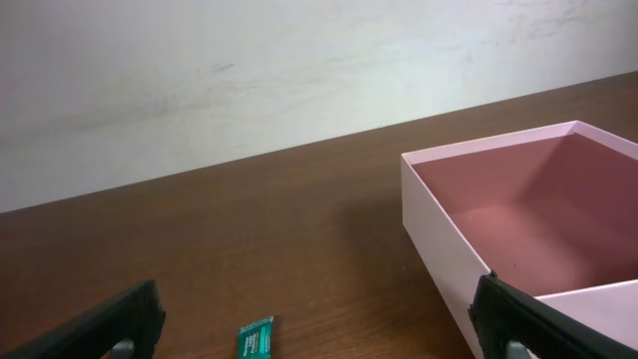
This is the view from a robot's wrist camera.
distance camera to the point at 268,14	519 mm
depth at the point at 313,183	493 mm
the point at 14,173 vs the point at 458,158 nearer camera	The point at 458,158
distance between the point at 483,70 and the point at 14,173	877 mm
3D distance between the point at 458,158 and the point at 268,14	379 mm
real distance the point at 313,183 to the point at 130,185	353 mm
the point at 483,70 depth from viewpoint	629 mm
